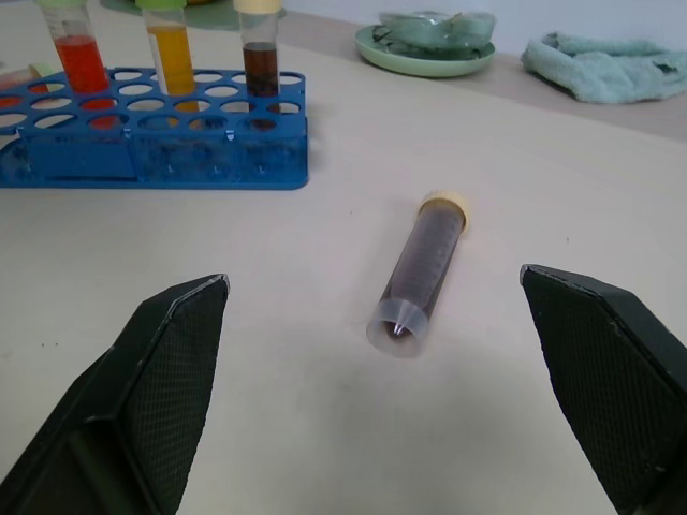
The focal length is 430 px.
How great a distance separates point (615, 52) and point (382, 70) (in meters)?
0.297

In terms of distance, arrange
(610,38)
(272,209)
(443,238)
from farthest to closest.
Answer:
(610,38) > (272,209) > (443,238)

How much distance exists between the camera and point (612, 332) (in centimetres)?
6.8

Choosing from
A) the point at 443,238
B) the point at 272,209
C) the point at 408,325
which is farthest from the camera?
the point at 272,209

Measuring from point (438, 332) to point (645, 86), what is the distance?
0.478 metres

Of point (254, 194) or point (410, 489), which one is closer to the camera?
point (410, 489)

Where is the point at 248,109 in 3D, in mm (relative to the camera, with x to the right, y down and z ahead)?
(-69, -117, 333)

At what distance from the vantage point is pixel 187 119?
298 millimetres

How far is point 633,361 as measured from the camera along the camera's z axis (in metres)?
0.064

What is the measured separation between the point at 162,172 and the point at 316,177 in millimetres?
112

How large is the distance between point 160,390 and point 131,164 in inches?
10.56

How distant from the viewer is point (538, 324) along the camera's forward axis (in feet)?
0.311

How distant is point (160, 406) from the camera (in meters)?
0.065

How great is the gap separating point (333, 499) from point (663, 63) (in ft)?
2.075

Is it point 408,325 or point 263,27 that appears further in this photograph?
point 263,27

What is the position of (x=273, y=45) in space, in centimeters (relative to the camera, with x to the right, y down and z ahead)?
(-4.7, -15.9, 31.5)

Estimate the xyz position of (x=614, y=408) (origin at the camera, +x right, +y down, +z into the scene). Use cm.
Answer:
(4.6, 2.5, 6.9)

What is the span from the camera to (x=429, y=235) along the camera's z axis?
233 mm

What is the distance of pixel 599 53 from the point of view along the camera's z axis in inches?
19.94

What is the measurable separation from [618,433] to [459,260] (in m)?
0.190

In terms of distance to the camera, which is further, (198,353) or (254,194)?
(254,194)

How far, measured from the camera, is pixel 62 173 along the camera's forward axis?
0.296 m

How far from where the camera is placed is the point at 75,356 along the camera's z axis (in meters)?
0.193
